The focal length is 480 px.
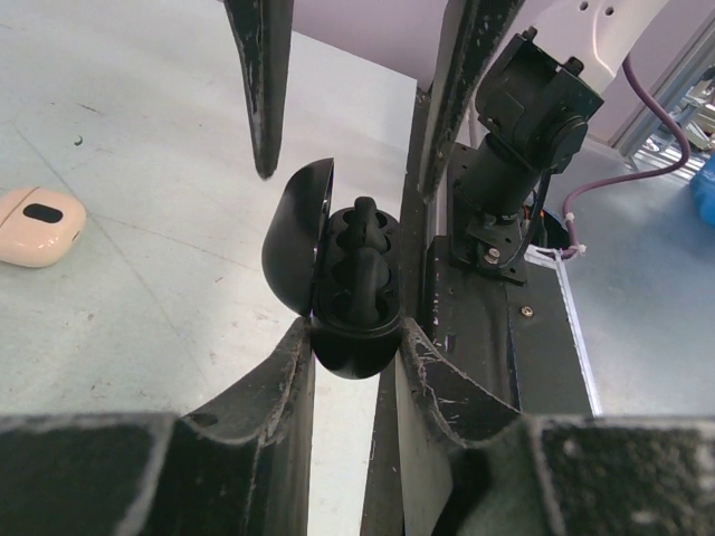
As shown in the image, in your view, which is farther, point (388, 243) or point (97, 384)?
point (97, 384)

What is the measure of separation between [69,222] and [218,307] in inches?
3.78

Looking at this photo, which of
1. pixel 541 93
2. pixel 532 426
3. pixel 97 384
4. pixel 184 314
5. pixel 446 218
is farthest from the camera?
pixel 446 218

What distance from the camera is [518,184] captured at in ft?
1.33

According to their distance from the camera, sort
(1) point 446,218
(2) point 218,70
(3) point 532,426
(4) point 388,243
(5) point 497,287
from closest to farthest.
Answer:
1. (3) point 532,426
2. (4) point 388,243
3. (5) point 497,287
4. (1) point 446,218
5. (2) point 218,70

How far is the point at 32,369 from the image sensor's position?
9.26 inches

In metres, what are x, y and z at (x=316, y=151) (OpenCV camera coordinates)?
(-0.038, -0.109, 0.449)

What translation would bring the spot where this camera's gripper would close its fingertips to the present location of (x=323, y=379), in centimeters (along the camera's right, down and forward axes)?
(-2.1, 4.7, 13.3)

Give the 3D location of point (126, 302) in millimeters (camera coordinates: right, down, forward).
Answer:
(-132, 19, 277)

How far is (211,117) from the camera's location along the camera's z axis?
0.43 metres

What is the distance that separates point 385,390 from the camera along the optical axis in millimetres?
294

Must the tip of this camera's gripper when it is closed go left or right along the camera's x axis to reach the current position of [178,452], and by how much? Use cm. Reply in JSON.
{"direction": "left", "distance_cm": 1.6}

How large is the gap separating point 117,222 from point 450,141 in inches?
9.65

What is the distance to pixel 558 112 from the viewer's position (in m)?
0.35

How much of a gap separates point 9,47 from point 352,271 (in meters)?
0.45

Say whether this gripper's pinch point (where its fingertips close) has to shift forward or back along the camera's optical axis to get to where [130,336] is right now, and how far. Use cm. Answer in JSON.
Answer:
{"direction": "forward", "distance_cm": 11.3}

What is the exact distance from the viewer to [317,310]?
11.8 centimetres

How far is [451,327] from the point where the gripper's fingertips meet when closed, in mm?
204

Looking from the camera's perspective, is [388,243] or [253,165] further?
[253,165]

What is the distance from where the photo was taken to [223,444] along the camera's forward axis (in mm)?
44

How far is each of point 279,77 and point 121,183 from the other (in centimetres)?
23.2

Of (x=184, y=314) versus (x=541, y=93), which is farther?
(x=541, y=93)

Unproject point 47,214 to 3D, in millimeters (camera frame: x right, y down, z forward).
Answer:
(-174, -30, 272)

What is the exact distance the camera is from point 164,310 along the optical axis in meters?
0.28

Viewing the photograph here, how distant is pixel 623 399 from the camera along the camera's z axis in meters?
0.34

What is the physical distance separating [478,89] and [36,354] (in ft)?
1.15

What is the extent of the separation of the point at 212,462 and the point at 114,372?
0.760 feet
